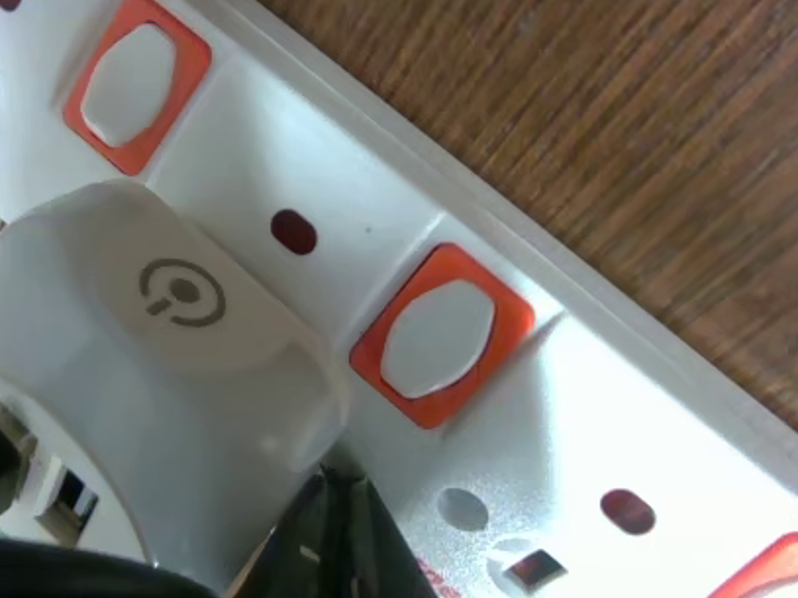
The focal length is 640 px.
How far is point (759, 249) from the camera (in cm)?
8.3
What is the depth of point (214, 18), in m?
0.085
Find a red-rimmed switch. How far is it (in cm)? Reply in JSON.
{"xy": [448, 334], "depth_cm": 8.1}
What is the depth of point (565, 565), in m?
0.085
